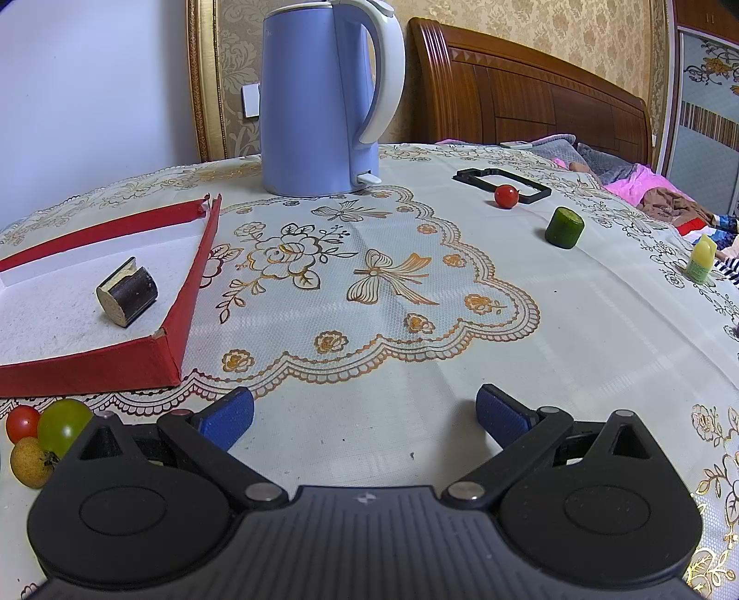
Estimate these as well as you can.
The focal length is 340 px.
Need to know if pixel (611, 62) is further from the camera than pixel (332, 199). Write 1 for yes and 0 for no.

1

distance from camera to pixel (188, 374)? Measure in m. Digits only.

0.166

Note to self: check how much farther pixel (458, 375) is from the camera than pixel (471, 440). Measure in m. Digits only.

0.031

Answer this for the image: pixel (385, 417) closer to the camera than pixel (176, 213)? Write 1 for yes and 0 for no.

1

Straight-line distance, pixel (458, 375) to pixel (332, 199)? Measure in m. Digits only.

0.255

